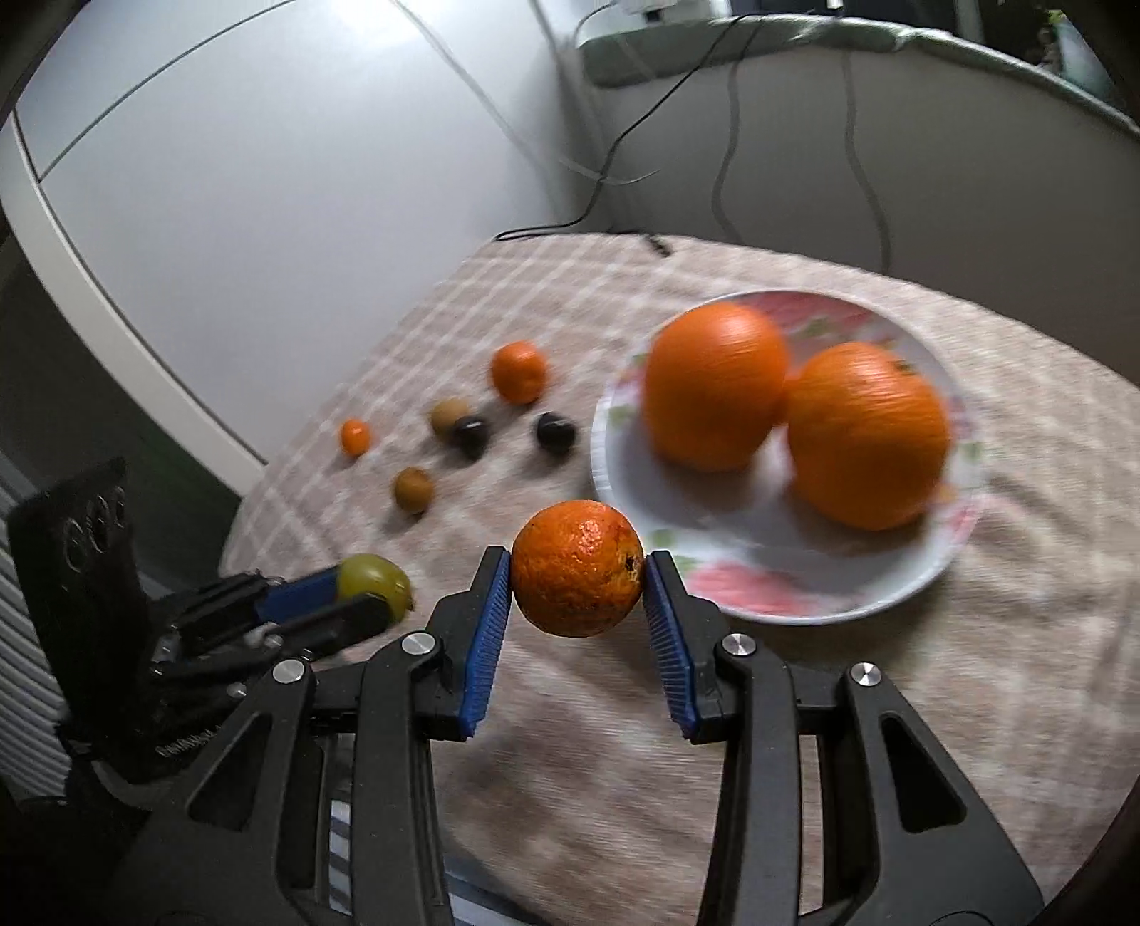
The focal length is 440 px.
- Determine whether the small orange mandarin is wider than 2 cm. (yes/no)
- Yes
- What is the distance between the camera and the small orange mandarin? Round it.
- It's about 11 cm away.
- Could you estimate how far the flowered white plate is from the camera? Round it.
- Around 15 cm.
